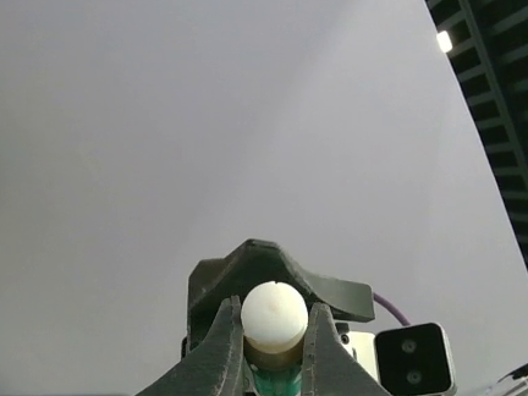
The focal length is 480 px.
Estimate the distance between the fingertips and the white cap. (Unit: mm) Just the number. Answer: 26
